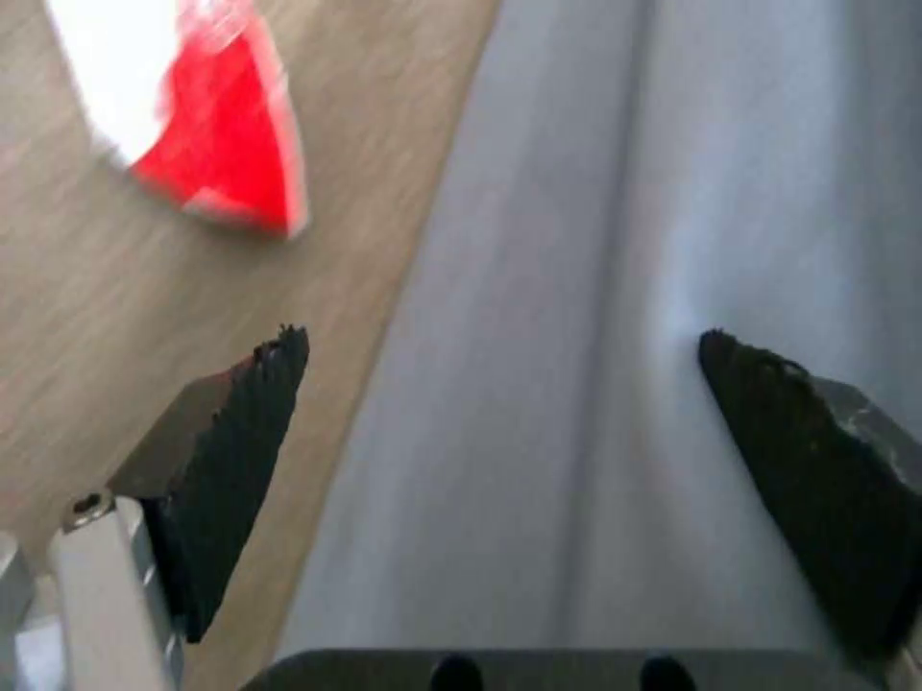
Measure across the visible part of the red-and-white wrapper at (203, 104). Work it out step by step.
True size ≈ 9.4 cm
Edge pixels: (96, 143), (285, 76)
Size in the image = √((285 - 96)² + (143 - 76)²) = 201 px
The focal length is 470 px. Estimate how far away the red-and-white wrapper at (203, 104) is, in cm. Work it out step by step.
Depth = focal length × true size / size in the image = 470 × 9.4 / 201 = 22.0 cm
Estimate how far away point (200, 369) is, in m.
0.223
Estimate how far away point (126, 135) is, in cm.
20.4
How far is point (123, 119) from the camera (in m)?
0.202
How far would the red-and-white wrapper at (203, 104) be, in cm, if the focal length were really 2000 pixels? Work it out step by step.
Depth = focal length × true size / size in the image = 2000 × 9.4 / 201 = 93.5 cm
